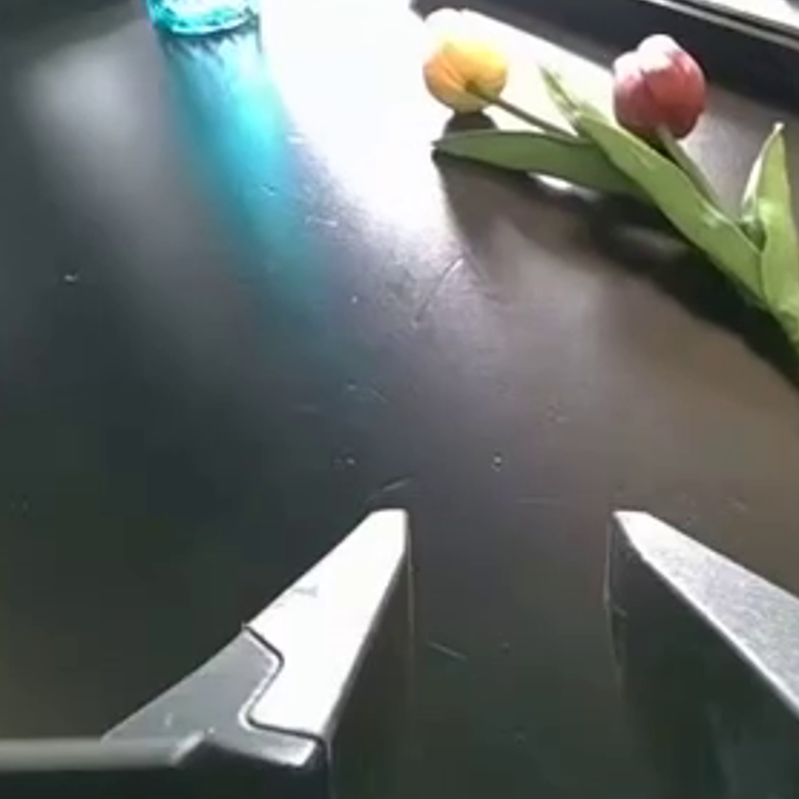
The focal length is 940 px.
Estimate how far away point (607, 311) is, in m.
0.283
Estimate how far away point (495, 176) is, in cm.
34.5
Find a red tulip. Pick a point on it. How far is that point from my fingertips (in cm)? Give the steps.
Where the fingertips would meet: pixel (531, 548), depth ≈ 10.9 cm
Red tulip: pixel (656, 73), depth ≈ 33.7 cm
Ahead = object depth − fingertip depth = 33.7 − 10.9 = 22.8 cm
Right of the fingertips ≈ 6.8 cm
Down from the fingertips ≈ -13.3 cm
Total distance = √(ahead² + right² + down²) = √(22.8² + 6.8² + (-13.3)²) = 27.3 cm
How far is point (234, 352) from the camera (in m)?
0.274
